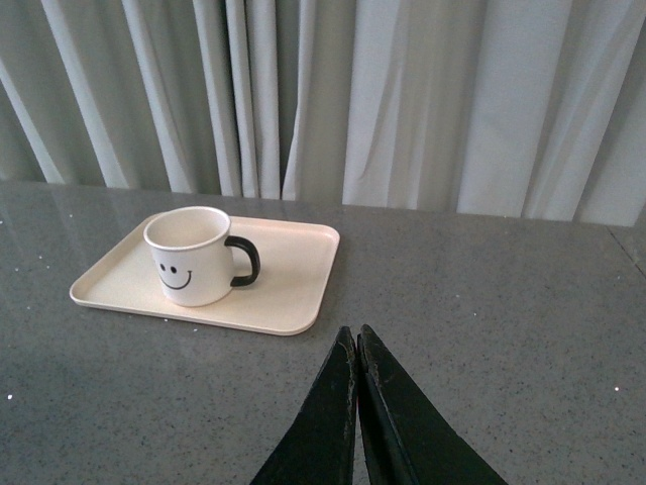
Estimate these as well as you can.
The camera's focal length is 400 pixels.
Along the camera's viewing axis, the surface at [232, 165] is 682 mm out.
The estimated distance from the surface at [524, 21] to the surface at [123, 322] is 591 mm.
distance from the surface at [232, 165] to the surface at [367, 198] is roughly 236 mm
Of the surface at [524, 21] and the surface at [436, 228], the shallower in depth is the surface at [524, 21].
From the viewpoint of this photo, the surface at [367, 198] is 669 mm away.
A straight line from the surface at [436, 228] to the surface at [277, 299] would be 292 mm long.
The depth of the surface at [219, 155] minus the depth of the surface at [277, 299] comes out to 185 mm.
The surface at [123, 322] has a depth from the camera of 455 mm.
